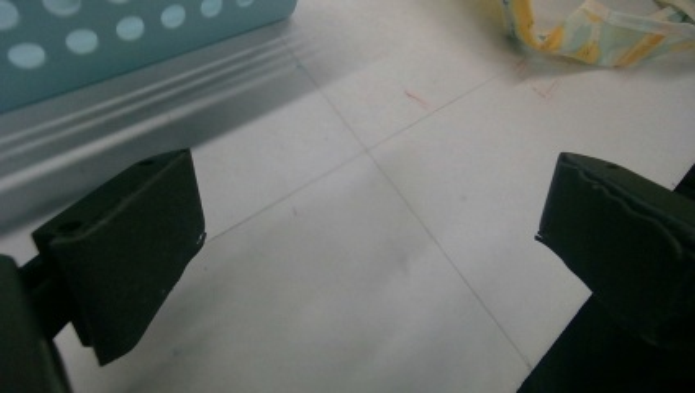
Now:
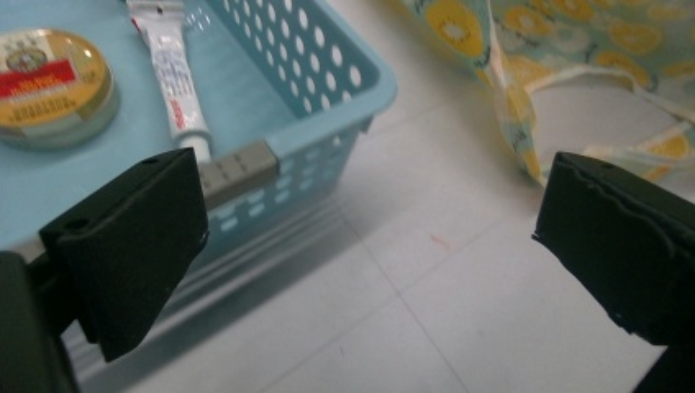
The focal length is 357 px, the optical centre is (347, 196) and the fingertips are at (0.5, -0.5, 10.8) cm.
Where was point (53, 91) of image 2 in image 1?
out of view
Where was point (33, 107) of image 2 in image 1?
out of view
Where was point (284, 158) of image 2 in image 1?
out of view
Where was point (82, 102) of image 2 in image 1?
out of view
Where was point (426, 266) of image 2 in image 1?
[400, 123]
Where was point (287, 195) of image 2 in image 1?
[219, 5]
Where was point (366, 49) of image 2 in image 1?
out of view
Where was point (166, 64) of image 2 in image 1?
out of view
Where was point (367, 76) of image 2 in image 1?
out of view
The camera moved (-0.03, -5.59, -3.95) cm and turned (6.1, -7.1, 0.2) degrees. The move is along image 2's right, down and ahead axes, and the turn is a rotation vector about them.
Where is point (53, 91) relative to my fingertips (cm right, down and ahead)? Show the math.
In image 1: out of view, so can't triangulate
Depth by eye ≈ 18.6 cm
Right of the camera ≈ -15.5 cm
Down from the camera ≈ -5.6 cm
Offset = (right, down, depth) − fingertips = (-15.5, -5.6, 18.6) − (0.5, -0.5, 10.8) = (-16.0, -5.1, 7.8) cm
Between the fingers? no
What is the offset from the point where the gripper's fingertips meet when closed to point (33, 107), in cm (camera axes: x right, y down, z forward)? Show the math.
In image 1: out of view, so can't triangulate
Depth by eye ≈ 18.0 cm
Right of the camera ≈ -16.0 cm
Down from the camera ≈ -4.6 cm
Offset = (right, down, depth) − fingertips = (-16.0, -4.6, 18.0) − (0.5, -0.5, 10.8) = (-16.5, -4.1, 7.2) cm
Between the fingers? no
